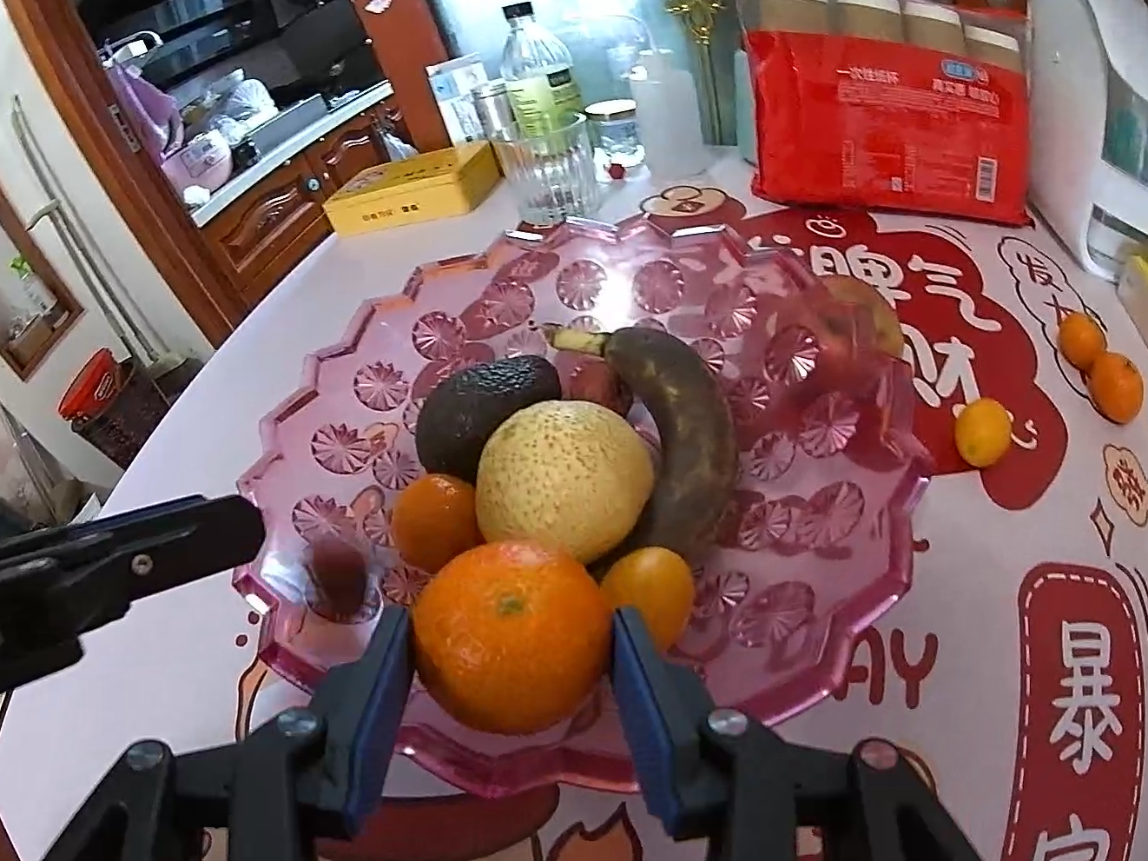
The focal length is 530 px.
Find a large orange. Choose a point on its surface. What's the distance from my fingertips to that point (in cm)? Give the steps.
Where the fingertips would meet: at (514, 628), depth ~ 12.9 cm
Large orange: at (513, 636), depth ~ 10.2 cm
Ahead = object depth - fingertip depth = 10.2 - 12.9 = -2.7 cm
Right of the fingertips ~ 0.0 cm
Down from the fingertips ~ -0.6 cm
Distance = sqrt(ahead**2 + right**2 + down**2) = sqrt((-2.7)**2 + 0.0**2 + (-0.6)**2) = 2.8 cm
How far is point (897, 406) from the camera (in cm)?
14.7
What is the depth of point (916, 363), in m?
0.23
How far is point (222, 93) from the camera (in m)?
1.16
